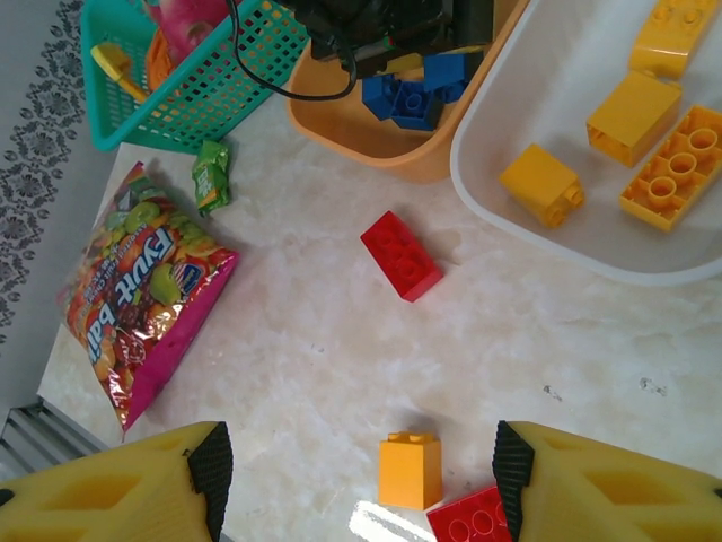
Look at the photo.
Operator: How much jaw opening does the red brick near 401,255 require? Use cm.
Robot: 3.5 cm
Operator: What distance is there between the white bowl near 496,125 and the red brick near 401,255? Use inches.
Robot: 4.3 in
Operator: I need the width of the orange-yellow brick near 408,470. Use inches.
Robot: 1.6 in
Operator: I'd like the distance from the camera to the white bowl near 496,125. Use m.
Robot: 0.291 m
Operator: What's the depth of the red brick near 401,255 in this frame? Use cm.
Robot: 33.0 cm
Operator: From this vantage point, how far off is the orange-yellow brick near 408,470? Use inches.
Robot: 10.9 in
